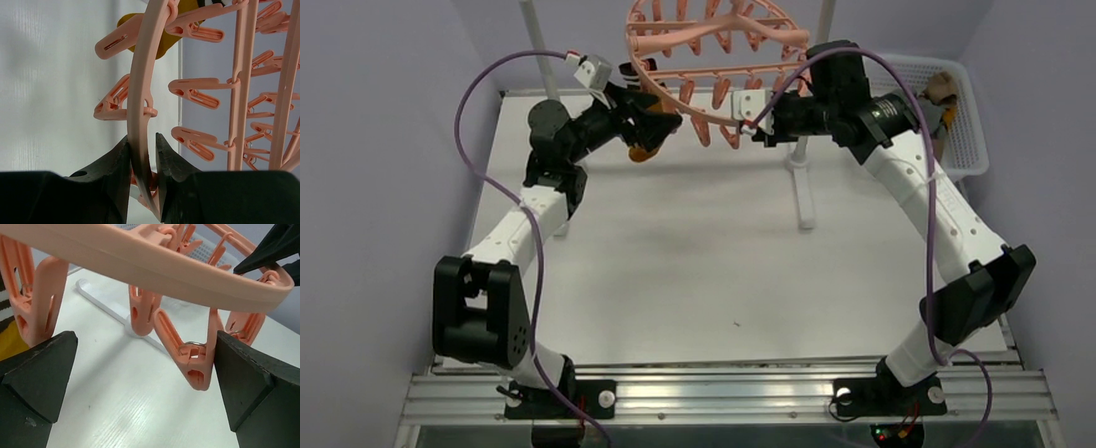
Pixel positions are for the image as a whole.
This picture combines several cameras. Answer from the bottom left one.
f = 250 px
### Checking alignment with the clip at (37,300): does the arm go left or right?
left

